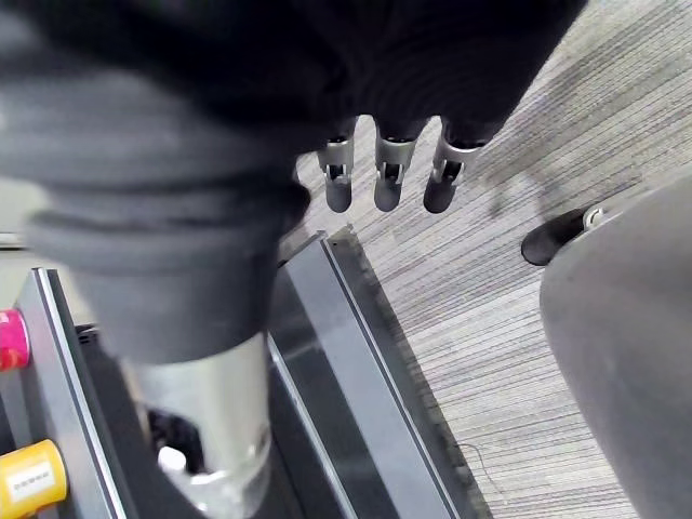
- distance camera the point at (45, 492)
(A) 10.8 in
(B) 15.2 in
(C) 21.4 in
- A
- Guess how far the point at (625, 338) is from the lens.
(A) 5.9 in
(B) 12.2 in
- A
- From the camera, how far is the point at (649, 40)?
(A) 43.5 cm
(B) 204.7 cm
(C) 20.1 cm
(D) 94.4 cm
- A
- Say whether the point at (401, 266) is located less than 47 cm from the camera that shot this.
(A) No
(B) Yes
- A
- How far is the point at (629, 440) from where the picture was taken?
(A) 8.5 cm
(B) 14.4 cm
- B
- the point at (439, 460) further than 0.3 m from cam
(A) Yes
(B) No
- A
